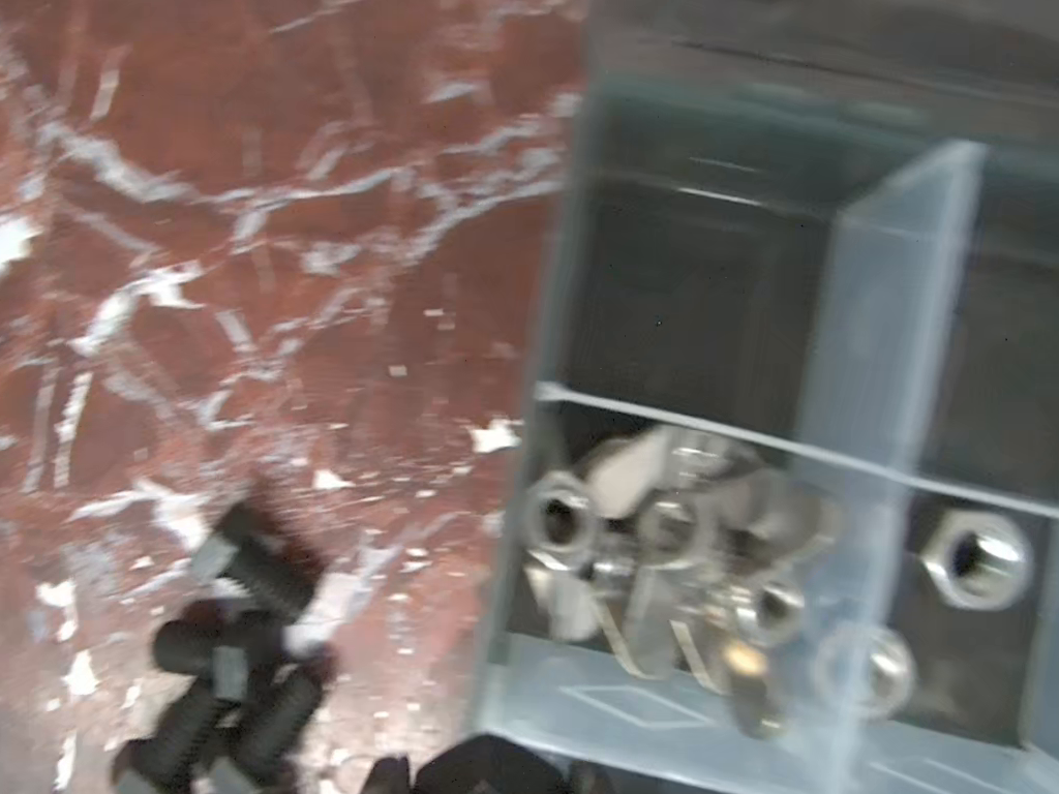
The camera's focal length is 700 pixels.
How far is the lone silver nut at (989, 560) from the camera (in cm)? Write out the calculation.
Physical size ≈ 2.8 cm
Edges: (920, 560), (1032, 560)
Size in the image = 1032 - 920 = 112 px
Depth = focal length × physical size / size in the image = 700 × 2.8 / 112 = 17.5 cm
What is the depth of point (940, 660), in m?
0.192
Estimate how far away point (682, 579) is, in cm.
16.4
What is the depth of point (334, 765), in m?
0.207
